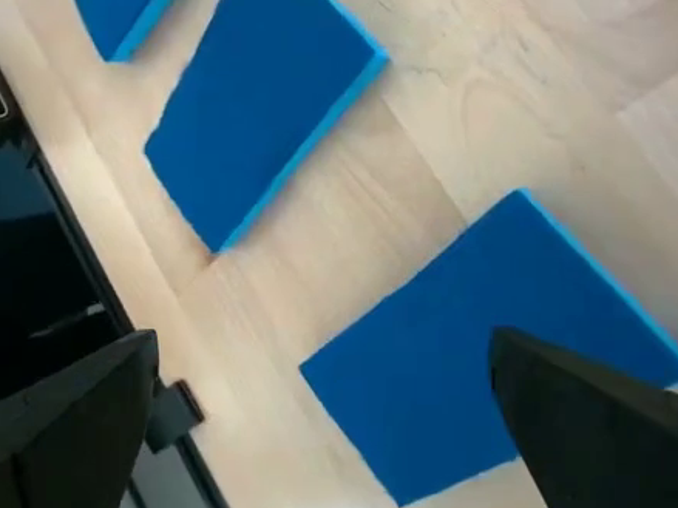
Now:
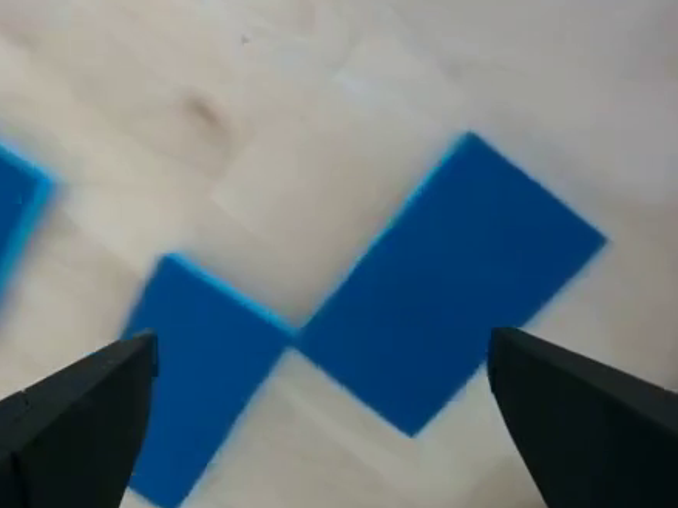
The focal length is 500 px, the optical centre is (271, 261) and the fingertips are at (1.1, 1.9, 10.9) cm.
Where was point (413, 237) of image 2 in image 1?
out of view
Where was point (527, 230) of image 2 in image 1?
out of view
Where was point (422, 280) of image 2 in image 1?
out of view
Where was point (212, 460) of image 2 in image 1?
[454, 486]
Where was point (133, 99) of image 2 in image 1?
out of view
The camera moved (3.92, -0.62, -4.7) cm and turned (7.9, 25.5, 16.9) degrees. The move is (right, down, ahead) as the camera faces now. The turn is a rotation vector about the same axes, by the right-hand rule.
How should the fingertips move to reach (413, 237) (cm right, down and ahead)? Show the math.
Match in image 1: out of view, so can't triangulate
Depth ≈ 18.5 cm
Right of the camera = (x − centre x) × depth / focal length = (413 − 271) × 18.5 / 500 = 5.3 cm
Down from the camera = (y − centre y) × depth / focal length = (237 − 261) × 18.5 / 500 = -0.9 cm
Offset = (right, down, depth) − fingertips = (5.3, -0.9, 18.5) − (1.1, 1.9, 10.9) = (4.2, -2.8, 7.6) cm
Would closing now pinch that exact spot? no
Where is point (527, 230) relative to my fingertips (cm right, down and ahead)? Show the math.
Match in image 1: out of view, so can't triangulate
Depth ≈ 18.0 cm
Right of the camera = (x − centre x) × depth / focal length = (527 − 271) × 18.0 / 500 = 9.2 cm
Down from the camera = (y − centre y) × depth / focal length = (230 − 261) × 18.0 / 500 = -1.1 cm
Offset = (right, down, depth) − fingertips = (9.2, -1.1, 18.0) − (1.1, 1.9, 10.9) = (8.1, -3.0, 7.1) cm
Would closing now pinch that exact spot? no
